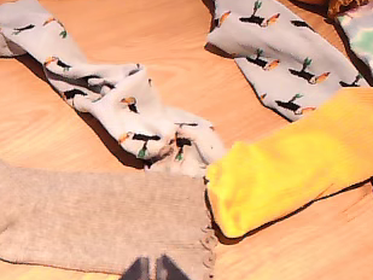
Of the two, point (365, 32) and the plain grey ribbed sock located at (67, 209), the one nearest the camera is the plain grey ribbed sock located at (67, 209).
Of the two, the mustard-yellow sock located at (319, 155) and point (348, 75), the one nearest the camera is the mustard-yellow sock located at (319, 155).
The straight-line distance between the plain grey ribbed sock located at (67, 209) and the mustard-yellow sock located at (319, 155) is 7.1 inches.
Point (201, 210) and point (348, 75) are 6.9 inches apart.
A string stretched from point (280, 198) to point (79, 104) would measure 6.6 inches.
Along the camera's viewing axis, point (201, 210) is 14.8 inches out.
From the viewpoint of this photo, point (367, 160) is 15.6 inches away.
